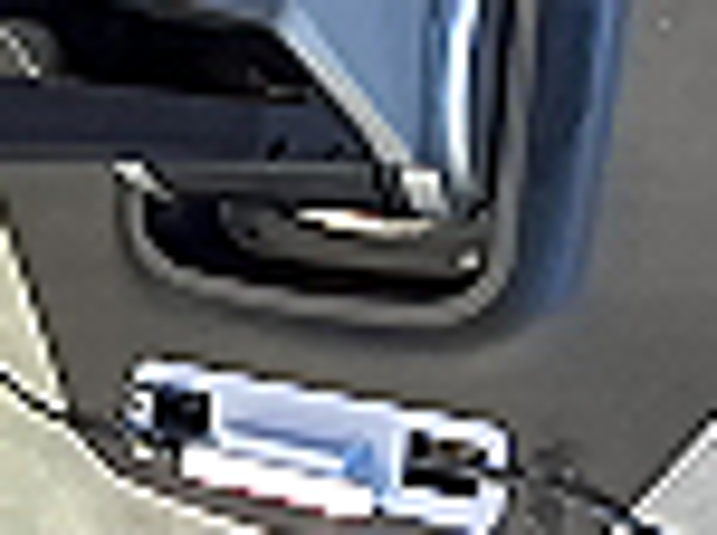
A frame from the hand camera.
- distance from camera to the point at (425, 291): 418 millimeters
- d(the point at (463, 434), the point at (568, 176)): 130 millimeters
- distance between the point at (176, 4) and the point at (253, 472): 257 millimeters
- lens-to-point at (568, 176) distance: 375 millimeters
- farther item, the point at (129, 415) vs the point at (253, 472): the point at (129, 415)
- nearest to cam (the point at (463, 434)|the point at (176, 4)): the point at (176, 4)
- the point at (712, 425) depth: 364 millimeters
